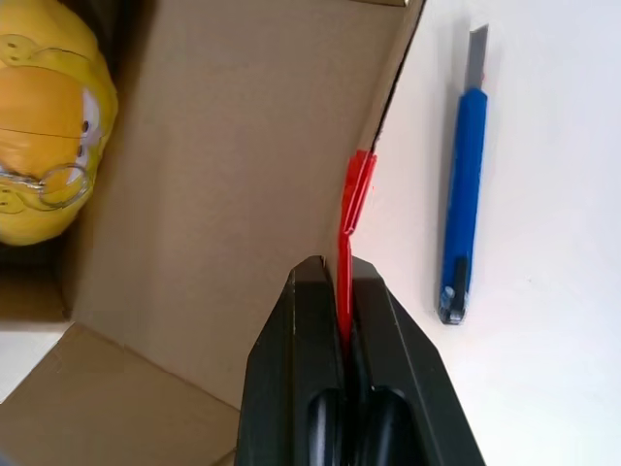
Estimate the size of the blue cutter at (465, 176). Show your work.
Actual span ≈ 16.4 cm
Edge pixels: (450, 323), (481, 27)
Apparent span = √((481 - 450)² + (323 - 27)²) = 298 px
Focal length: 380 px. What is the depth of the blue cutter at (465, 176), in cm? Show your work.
Depth = focal length · actual span / apparent span = 380 · 16.4 / 298 = 20.9 cm
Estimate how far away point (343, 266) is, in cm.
7.2
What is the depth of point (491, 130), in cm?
21.2
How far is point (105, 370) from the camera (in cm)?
14.4
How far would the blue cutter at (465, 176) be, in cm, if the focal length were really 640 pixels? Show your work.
Depth = focal length · actual span / apparent span = 640 · 16.4 / 298 = 35.2 cm
